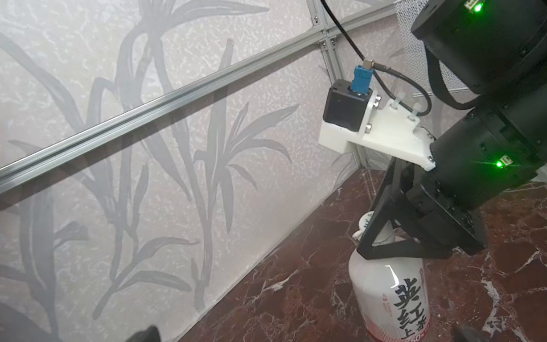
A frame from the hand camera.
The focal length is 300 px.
Check the photo: how much farther is the point at (364, 20) than the point at (493, 67) (m)? Just the number. -> 0.552
Need depth of the point at (326, 278) from the camera. Use m. Just the number. -> 0.572
I'd like the distance from the camera to the point at (512, 151). Use m. Just the number. -> 0.177
